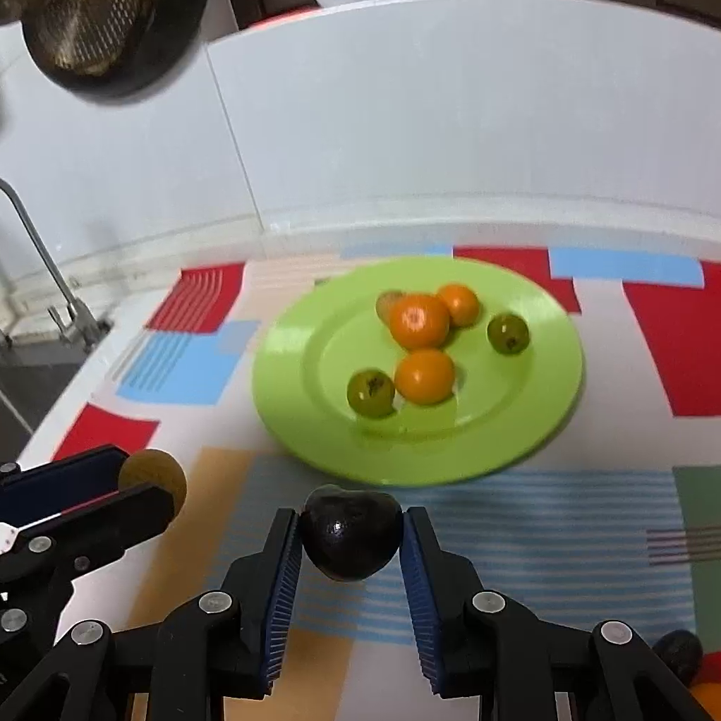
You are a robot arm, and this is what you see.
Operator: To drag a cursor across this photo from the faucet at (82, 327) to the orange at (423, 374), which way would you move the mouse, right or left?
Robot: right
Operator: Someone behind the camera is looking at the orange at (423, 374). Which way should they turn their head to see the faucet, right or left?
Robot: left
